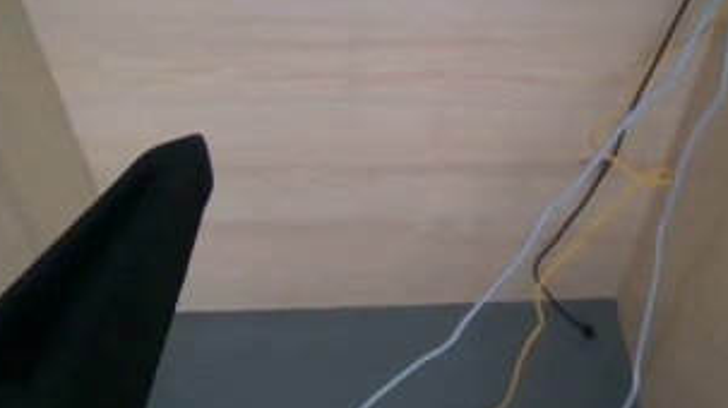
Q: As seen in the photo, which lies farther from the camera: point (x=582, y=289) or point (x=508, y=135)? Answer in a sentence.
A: Point (x=582, y=289) sits farther back.
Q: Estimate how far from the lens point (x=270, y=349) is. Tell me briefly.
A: Depth: 118.9 cm.
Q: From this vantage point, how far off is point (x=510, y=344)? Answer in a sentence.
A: That's 117.2 cm.
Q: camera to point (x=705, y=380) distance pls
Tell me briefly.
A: Estimated at 89.1 cm.
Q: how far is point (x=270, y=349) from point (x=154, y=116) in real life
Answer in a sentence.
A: That's roughly 41.1 cm.
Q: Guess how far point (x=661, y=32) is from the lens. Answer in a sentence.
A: I'd estimate 84.1 cm.
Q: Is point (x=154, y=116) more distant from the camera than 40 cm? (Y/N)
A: Y
